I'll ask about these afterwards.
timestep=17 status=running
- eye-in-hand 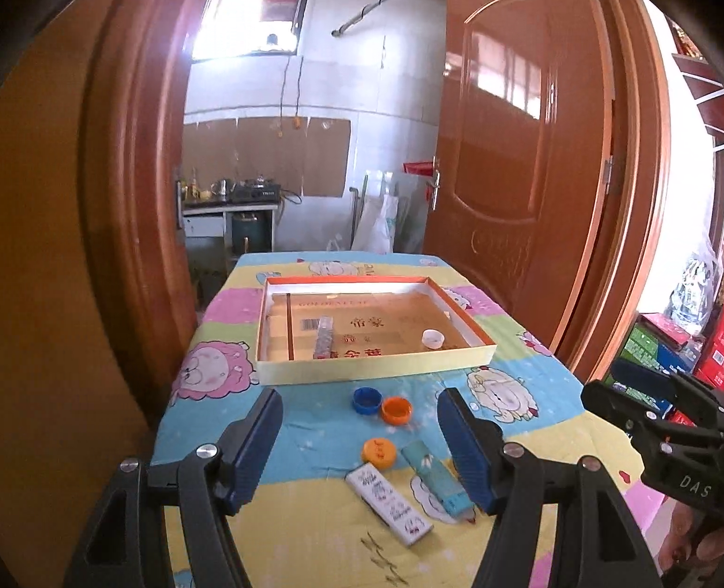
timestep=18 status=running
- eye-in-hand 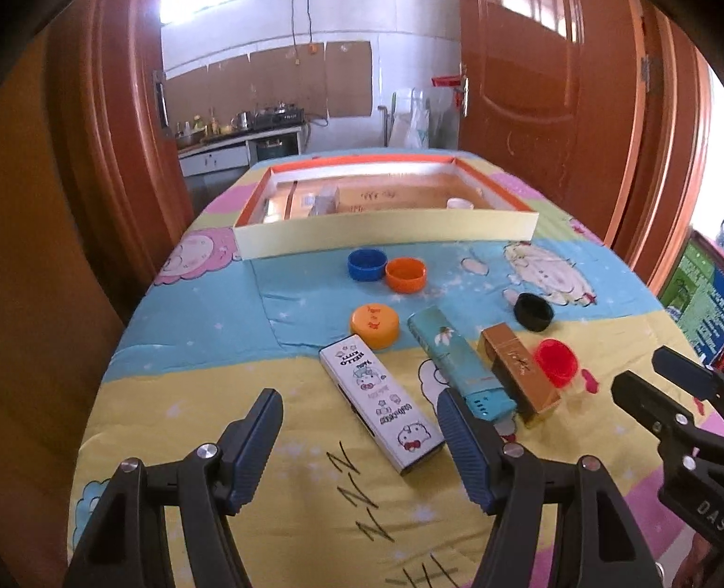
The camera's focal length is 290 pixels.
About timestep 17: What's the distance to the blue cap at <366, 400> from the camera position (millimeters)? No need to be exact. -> 276 millimetres
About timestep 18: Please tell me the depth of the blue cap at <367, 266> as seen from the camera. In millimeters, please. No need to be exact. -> 219 millimetres
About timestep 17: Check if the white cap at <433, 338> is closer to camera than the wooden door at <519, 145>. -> yes
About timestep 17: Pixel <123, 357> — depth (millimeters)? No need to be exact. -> 236 millimetres
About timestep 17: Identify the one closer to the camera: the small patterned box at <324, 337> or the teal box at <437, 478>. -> the teal box
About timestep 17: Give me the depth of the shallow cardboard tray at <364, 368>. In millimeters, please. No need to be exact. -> 302 millimetres
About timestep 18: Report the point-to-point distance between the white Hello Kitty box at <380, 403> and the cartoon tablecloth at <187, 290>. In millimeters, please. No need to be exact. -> 187 millimetres
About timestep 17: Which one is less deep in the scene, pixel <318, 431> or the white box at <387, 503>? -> the white box at <387, 503>
